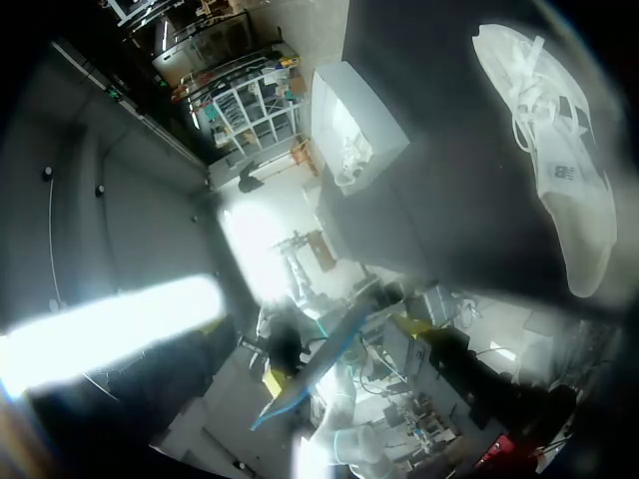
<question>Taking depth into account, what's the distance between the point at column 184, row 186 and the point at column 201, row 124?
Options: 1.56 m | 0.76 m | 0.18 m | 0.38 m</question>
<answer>1.56 m</answer>
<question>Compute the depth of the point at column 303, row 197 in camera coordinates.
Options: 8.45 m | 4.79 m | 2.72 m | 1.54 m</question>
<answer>4.79 m</answer>
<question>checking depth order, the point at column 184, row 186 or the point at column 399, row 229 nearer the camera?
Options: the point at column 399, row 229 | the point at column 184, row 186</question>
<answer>the point at column 399, row 229</answer>
